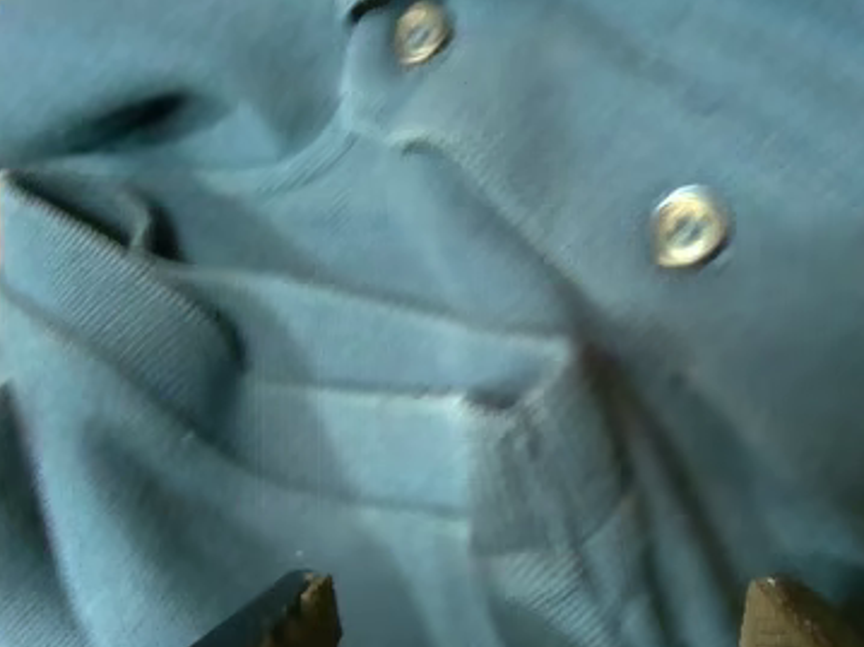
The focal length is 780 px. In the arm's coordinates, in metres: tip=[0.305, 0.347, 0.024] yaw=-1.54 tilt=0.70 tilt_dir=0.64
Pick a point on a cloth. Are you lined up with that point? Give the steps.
Cloth: pixel (364, 369)
Spot straight below the gripper: (575, 596)
Error right in the picture ≈ -0.051 m
Error up in the picture ≈ 0.034 m
Picture right, in the arm's axes = (cos(yaw), sin(yaw)) = (cos(-1.54), sin(-1.54)) = (0.031, -1.000)
Picture up, in the arm's axes = (-sin(yaw), cos(yaw)) = (1.000, 0.031)
Move = error right × picture right + error up × picture up = -0.051 × (0.031, -1.000) + 0.034 × (1.000, 0.031) = (0.032, 0.052) m
New position = tip + move = (0.305, 0.347) + (0.032, 0.052) = (0.337, 0.399) m
Distance to move = √(0.032² + 0.052²) = 0.061 m
Lined up (within 0.02 m)? 0.061 ≥ 0.02, so no
